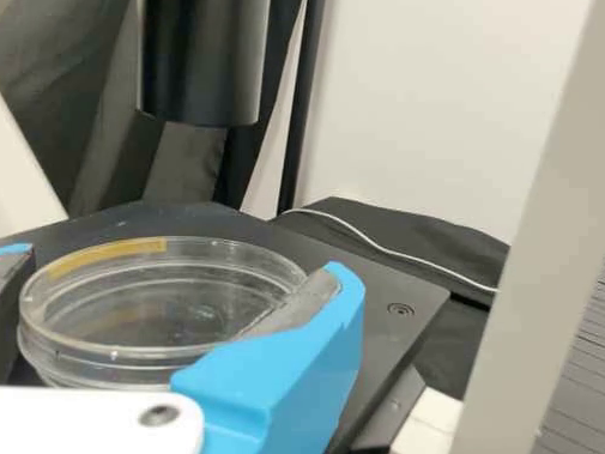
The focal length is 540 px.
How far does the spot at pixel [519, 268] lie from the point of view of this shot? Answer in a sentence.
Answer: That's 5.7 inches.
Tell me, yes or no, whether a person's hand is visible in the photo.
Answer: No, no hand is visible.
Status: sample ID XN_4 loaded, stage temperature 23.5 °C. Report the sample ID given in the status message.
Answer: XN_4
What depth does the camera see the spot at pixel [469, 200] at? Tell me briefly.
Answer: Approximately 37.9 inches.
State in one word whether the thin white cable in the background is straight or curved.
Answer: Curved
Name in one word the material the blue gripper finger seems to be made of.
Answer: Plastic
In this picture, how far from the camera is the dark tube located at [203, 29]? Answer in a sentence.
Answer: The camera is 7.8 inches from the dark tube located at [203, 29].
